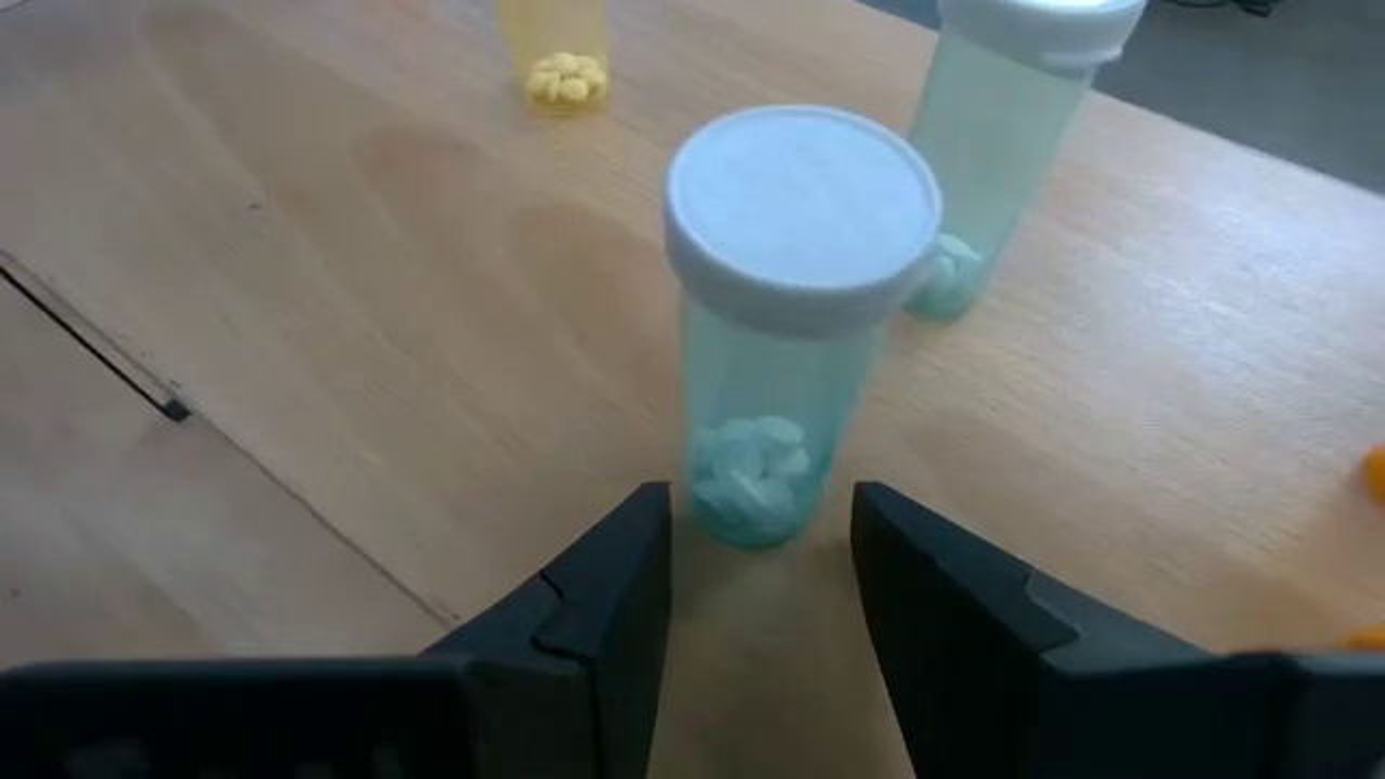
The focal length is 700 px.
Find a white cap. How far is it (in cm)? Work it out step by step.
Position in the image: (801, 195)
Endpoints: (665, 221), (938, 221)
Size in the image = 938 - 665 = 273 px
Physical size ≈ 2.5 cm
Distance = focal length * physical size / size in the image = 700 * 2.5 / 273 = 6.4 cm
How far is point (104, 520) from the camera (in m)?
0.259
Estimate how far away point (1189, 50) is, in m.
1.989
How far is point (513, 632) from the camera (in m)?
0.062
